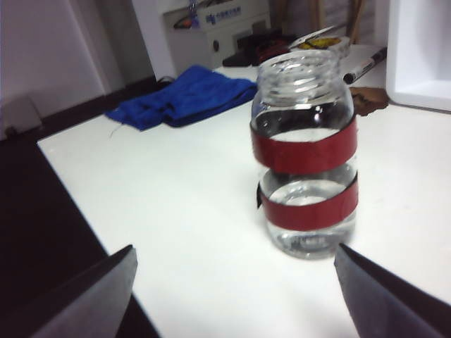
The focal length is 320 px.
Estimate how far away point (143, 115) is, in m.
0.509
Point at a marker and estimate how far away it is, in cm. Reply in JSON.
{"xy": [368, 63], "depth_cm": 53.1}
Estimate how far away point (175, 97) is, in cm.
46.7
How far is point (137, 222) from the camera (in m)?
0.308
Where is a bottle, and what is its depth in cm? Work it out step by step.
Location: (303, 122)
Endpoints: (258, 160), (356, 149)
Size in the image = sqrt((356 - 258)^2 + (160 - 149)^2) = 99 px
Actual size ≈ 5.8 cm
Distance from the camera = focal length * actual size / size in the image = 320 * 5.8 / 99 = 18.7 cm
